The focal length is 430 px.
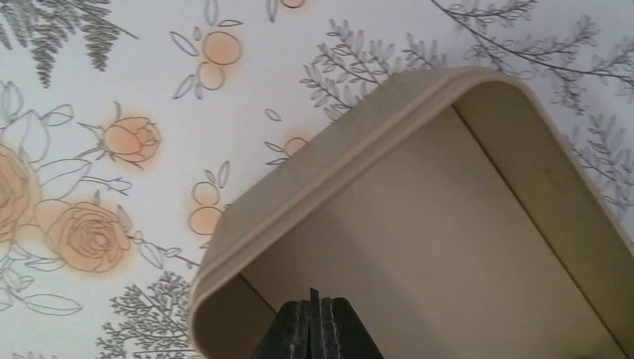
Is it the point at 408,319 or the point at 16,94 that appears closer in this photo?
the point at 16,94

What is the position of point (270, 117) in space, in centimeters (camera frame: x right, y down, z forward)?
(-1.6, -2.2, 15.0)

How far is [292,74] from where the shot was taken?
14.7 cm

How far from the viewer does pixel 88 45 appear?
139mm

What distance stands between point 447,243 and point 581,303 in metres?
0.07

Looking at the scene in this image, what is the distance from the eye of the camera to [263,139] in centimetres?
15.1

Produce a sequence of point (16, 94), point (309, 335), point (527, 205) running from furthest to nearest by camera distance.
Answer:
point (527, 205)
point (16, 94)
point (309, 335)

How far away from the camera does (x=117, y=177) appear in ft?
0.49

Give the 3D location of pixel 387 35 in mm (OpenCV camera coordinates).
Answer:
(24, -50, 148)

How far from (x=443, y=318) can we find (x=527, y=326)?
0.122ft

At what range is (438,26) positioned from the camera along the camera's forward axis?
14.9 cm

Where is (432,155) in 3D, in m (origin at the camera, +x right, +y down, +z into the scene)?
(0.042, -0.009, 0.157)

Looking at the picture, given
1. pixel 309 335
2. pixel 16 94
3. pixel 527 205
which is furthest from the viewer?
pixel 527 205

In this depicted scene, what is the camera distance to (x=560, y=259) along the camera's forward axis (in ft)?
0.56

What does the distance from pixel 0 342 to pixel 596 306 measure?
234 millimetres

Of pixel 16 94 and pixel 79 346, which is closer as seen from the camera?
pixel 16 94

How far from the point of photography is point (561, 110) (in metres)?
0.16

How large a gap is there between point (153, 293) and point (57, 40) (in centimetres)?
9.5

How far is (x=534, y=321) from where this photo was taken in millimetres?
179

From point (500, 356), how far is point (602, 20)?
138mm

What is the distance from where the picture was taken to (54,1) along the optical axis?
13.5cm

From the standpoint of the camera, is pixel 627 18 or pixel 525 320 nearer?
pixel 627 18

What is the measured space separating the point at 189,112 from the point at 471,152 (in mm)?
103
